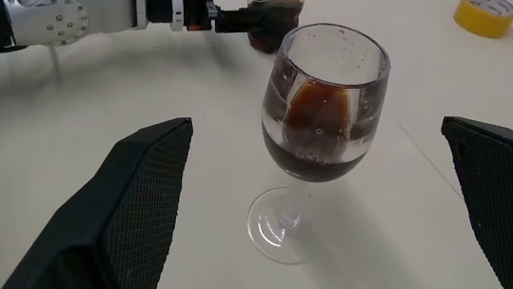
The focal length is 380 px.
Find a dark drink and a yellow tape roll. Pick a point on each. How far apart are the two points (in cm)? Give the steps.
Dark drink: at (281, 10), depth ≈ 41.4 cm
Yellow tape roll: at (484, 14), depth ≈ 57.6 cm
Difference in the image plane ≈ 31.6 cm
Depth difference = 57.6 − 41.4 = 16.2 cm
Straight-line distance = √(difference in the image plane² + depth difference²) = √(31.6² + 16.2²) = 35.5 cm
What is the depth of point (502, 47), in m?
0.593
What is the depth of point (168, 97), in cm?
39.8
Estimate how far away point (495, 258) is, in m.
0.078
